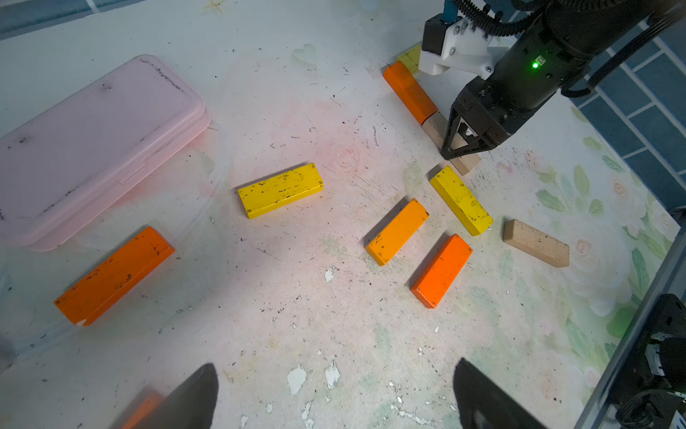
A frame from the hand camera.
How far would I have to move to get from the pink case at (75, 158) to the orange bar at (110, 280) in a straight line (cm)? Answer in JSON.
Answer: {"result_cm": 10.6}
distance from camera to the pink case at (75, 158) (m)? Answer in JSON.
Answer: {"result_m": 0.212}
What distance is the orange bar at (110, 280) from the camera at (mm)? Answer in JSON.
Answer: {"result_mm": 210}
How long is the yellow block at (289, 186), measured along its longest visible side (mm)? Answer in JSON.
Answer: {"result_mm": 86}
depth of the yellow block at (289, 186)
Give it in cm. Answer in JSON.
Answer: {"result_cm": 26.3}
